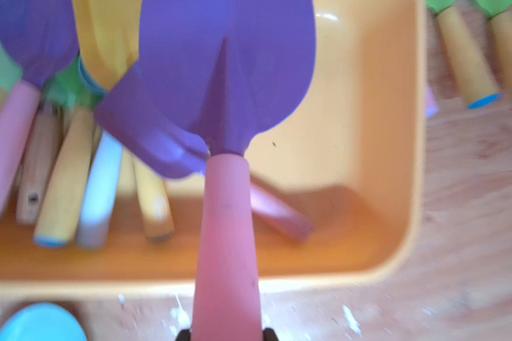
**How much length does the yellow handle @ (59, 214) have? Roughly is fine.**
4 inches.

**Please report the distance between the lens and the yellow handle @ (59, 214). Roughly is fine.**
7 inches.

**Length of the straight line joining the yellow handle @ (59, 214) and the purple blade @ (34, 17)? Roughly is fine.**
5 inches.

